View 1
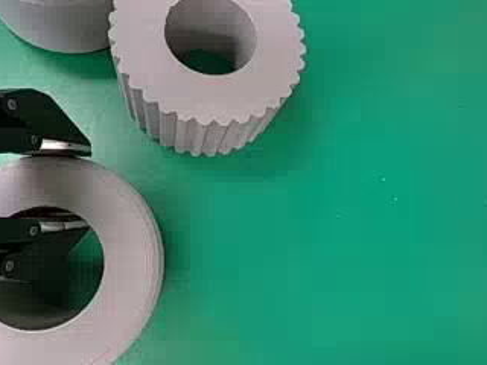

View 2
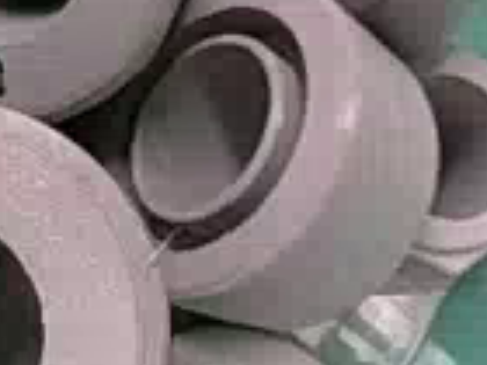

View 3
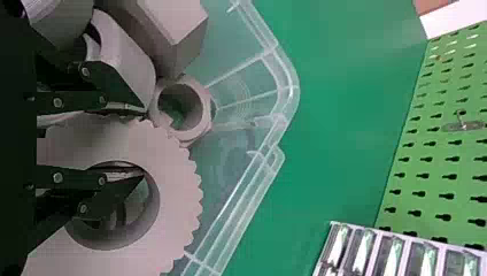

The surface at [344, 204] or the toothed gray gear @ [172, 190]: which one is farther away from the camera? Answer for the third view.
the surface at [344, 204]
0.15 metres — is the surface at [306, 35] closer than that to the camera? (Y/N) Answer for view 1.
N
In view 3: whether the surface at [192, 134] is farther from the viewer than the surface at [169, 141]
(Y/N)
Y
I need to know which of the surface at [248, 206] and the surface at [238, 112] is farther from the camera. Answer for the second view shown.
the surface at [238, 112]
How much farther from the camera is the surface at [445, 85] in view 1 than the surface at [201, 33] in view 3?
0.041 metres
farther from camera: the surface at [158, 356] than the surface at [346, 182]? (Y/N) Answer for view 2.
N
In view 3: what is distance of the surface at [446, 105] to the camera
approximately 0.669 metres
